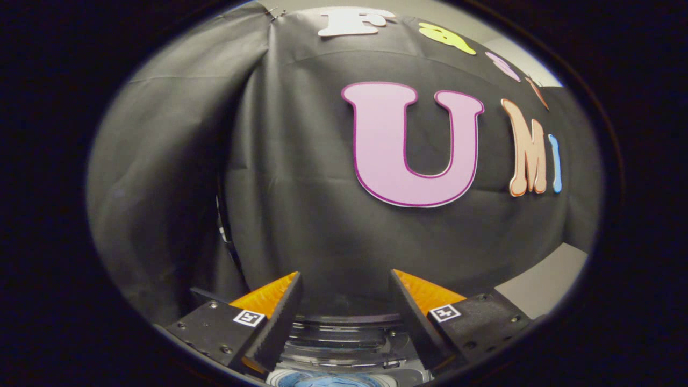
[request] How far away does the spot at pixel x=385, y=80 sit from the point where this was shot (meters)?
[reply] It's about 0.264 m away.
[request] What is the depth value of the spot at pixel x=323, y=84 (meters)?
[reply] Maybe 0.271 m.
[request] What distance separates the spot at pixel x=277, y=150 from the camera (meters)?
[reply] 0.295 m or so.
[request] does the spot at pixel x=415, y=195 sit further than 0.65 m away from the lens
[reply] no
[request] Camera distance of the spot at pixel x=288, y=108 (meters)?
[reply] Estimated at 0.281 m.
